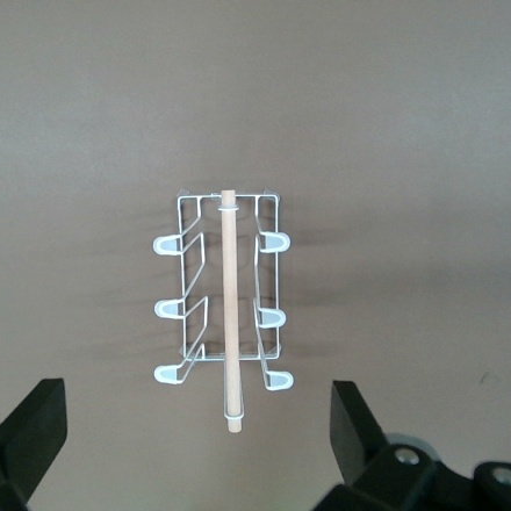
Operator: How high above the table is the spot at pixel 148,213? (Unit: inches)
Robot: 0.0
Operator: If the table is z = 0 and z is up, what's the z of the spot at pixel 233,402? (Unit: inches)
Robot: 7.0
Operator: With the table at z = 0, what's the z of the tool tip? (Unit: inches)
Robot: 17.9
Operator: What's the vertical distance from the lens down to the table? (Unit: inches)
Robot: 23.9
